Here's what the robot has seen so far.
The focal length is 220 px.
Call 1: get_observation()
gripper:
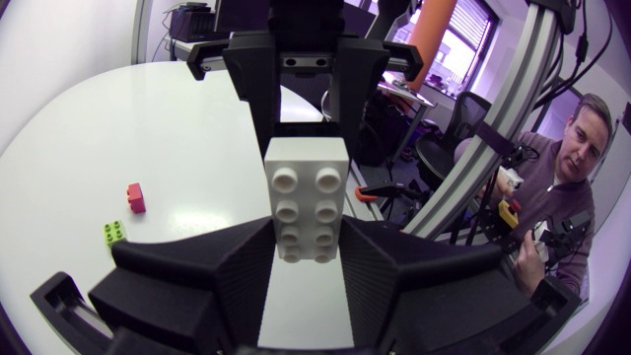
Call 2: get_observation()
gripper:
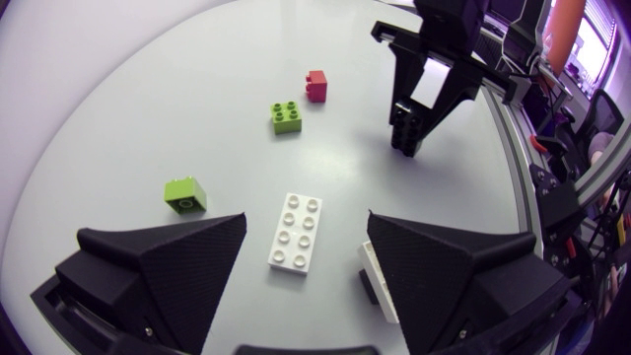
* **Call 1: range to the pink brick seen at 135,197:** 24.5 cm
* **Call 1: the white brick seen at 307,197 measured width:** 3.0 cm
